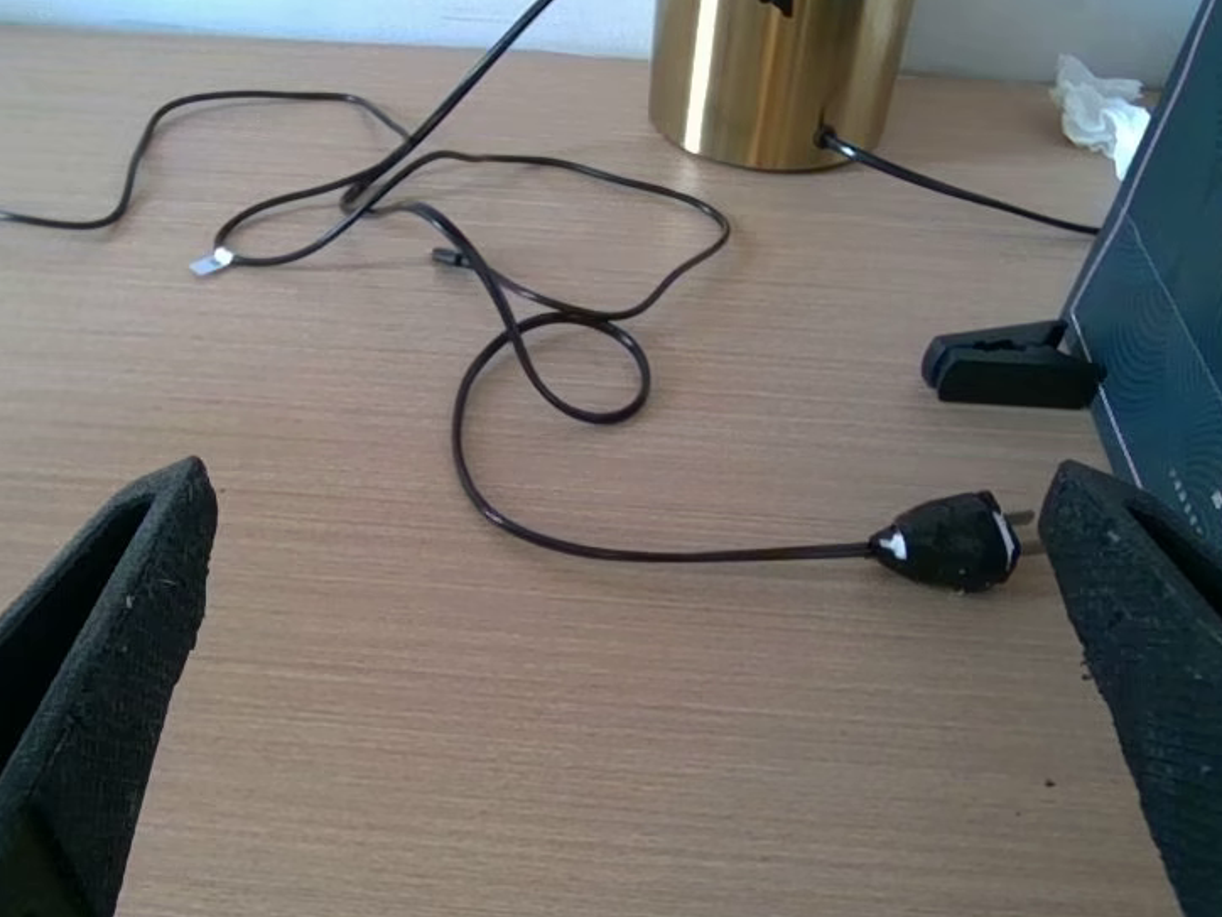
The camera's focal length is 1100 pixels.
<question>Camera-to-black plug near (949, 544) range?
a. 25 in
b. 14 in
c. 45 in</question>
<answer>b</answer>
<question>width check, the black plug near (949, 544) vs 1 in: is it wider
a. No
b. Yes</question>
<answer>b</answer>
